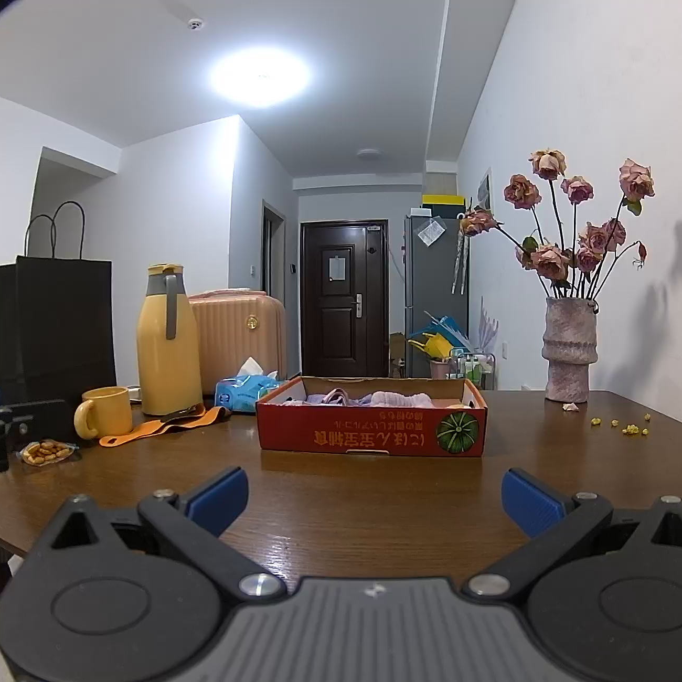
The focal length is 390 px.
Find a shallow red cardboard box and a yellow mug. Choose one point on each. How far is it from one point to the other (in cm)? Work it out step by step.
Shallow red cardboard box: pixel (371, 433), depth ≈ 53.2 cm
Yellow mug: pixel (106, 412), depth ≈ 55.8 cm
Difference in the image plane ≈ 46.2 cm
Depth difference = 55.8 - 53.2 = 2.6 cm
Distance = √(difference in the image plane² + depth difference²) = √(46.2² + 2.6²) = 46.3 cm
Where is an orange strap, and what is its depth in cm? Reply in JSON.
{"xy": [166, 425], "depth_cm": 62.7}
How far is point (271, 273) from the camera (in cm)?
424.1
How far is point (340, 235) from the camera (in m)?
4.986
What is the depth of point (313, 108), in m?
2.754
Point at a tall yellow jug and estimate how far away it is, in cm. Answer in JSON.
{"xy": [169, 344], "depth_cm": 69.8}
